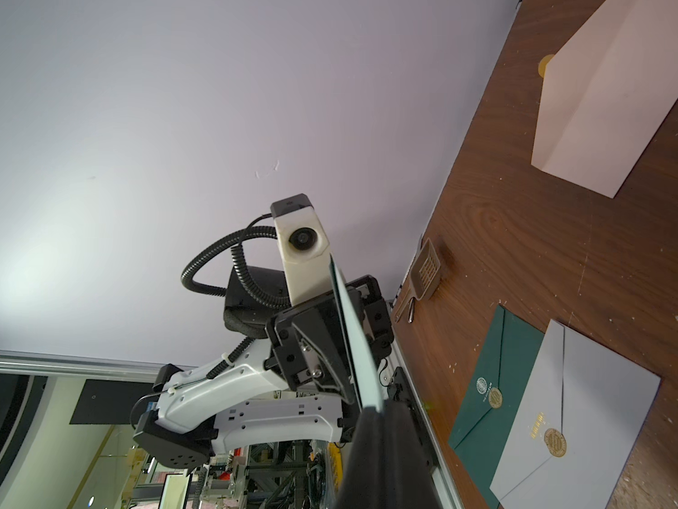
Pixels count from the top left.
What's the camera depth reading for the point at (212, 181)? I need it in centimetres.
64.0cm
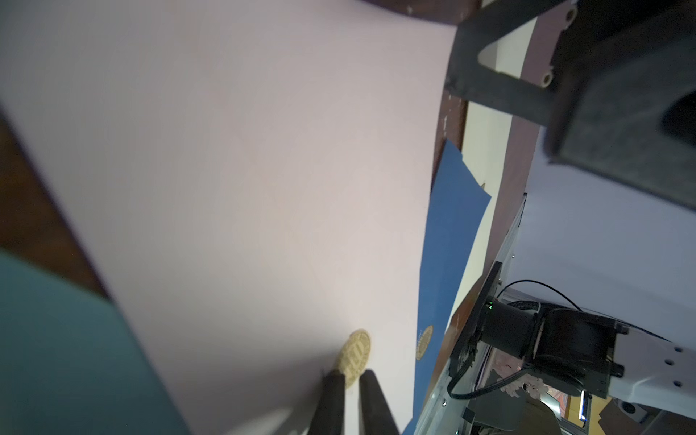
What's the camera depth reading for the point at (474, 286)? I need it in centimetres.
28.5cm
